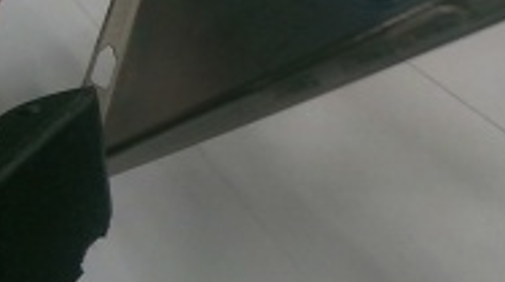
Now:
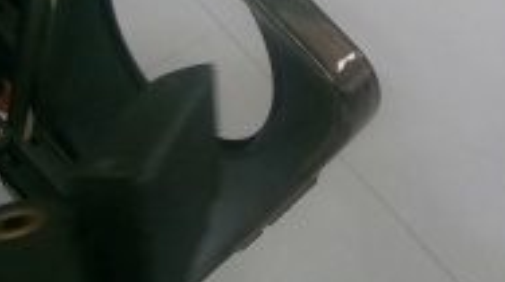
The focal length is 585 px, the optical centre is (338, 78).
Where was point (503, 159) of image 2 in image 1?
out of view
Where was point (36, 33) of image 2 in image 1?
moved
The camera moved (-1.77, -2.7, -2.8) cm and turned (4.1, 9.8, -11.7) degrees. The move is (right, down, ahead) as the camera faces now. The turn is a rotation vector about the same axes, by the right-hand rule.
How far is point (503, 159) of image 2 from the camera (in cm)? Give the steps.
In image 1: out of view, so can't triangulate
Estimated depth: about 27.9 cm
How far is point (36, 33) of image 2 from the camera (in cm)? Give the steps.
In image 1: it moved, so can't triangulate
Estimated depth: about 16.0 cm
